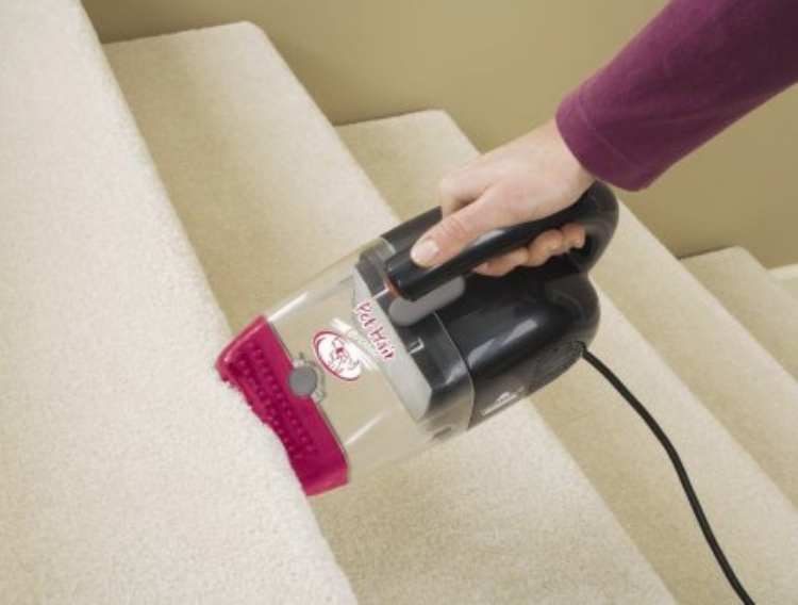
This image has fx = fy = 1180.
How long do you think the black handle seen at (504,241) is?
Tip to tip, the black handle seen at (504,241) measures about 20.9 centimeters.

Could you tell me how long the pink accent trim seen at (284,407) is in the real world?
Judging from the image, the pink accent trim seen at (284,407) is about 15.8 centimeters long.

